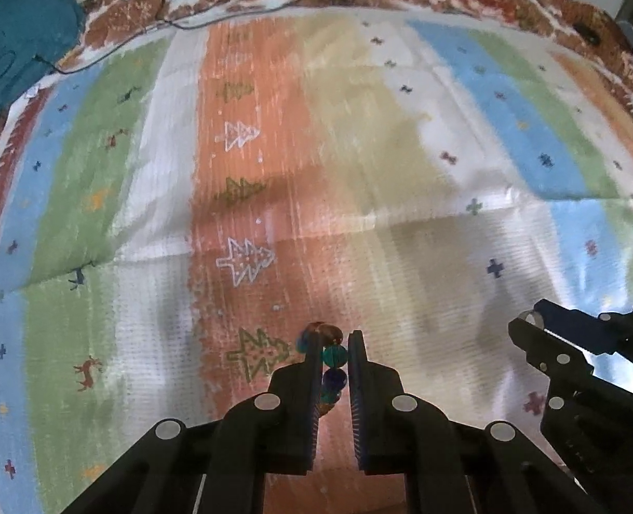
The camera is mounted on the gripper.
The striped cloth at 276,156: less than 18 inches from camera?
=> Yes.
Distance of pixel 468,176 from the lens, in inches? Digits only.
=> 10.4
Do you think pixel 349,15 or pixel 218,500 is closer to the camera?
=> pixel 218,500
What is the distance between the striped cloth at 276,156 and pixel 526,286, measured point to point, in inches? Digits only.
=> 9.6
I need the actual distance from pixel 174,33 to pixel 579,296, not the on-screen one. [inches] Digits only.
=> 25.0
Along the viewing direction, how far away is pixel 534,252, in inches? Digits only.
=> 9.2
